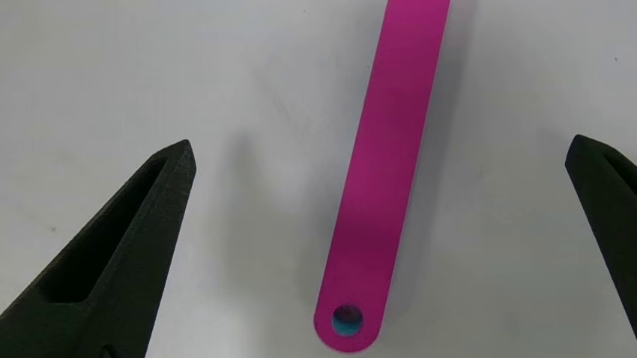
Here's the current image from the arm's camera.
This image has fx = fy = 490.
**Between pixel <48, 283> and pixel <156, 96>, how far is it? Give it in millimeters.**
100 millimeters.

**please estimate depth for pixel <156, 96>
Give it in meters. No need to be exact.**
0.17 meters.

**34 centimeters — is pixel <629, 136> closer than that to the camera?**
Yes.

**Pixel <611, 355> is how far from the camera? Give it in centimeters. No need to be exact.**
15 centimeters.

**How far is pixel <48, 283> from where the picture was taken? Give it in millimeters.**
83 millimeters.

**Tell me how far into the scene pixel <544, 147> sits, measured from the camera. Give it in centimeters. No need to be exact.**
16 centimeters.

